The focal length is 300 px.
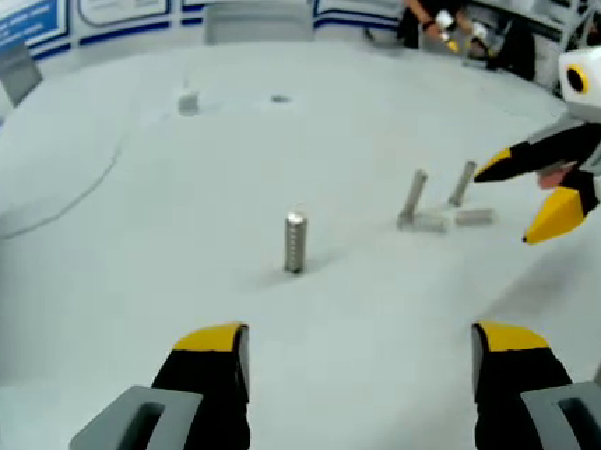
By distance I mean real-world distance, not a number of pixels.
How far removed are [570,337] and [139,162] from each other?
51.5 centimetres

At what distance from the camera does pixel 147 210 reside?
279mm

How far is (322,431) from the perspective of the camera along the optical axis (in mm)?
151

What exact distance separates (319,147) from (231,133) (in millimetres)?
128

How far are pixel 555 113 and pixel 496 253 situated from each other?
3.216ft

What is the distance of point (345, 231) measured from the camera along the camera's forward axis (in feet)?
0.909

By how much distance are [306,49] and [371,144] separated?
64.7 centimetres

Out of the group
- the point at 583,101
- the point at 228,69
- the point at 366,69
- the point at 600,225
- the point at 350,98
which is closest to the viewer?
the point at 583,101

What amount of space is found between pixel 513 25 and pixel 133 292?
272.0 cm

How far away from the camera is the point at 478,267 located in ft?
0.803

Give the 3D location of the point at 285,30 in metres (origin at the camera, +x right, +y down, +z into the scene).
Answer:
(-0.085, -0.719, 0.941)

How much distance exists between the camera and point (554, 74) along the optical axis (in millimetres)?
1406

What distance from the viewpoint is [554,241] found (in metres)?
0.268

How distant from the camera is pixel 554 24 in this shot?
1.131m

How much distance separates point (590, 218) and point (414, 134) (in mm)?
337

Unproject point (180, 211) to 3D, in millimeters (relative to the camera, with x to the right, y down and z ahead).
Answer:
(-121, -10, 282)

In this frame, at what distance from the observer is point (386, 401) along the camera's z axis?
0.164 meters

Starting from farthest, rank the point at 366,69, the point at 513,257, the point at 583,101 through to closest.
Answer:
the point at 366,69
the point at 513,257
the point at 583,101

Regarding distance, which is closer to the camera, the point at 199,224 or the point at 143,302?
the point at 143,302

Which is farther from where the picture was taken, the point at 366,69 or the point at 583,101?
the point at 366,69

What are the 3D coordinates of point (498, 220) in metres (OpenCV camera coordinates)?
(0.231, 0.000, 0.295)

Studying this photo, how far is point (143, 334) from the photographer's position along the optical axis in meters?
0.189
